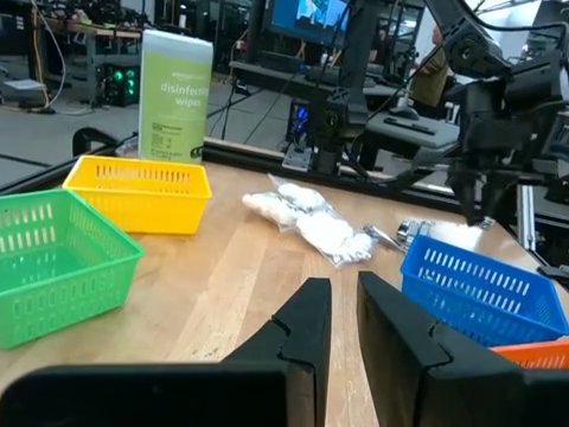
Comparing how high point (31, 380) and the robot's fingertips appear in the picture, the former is lower.
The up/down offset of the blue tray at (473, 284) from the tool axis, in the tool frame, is 17.0 cm down.
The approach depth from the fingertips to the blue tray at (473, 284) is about 29.8 cm.
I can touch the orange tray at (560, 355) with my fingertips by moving 20.0 cm right, 16.0 cm down and 16.3 cm forward.
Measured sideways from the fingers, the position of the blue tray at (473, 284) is 18.3 cm right.
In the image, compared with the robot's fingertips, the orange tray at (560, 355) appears lower.
